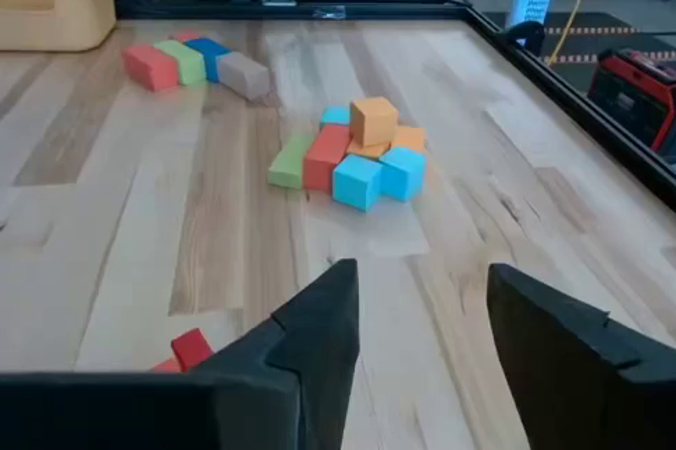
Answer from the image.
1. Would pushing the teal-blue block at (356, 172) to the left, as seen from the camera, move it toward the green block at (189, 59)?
yes
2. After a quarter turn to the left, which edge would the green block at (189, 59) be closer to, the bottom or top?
bottom
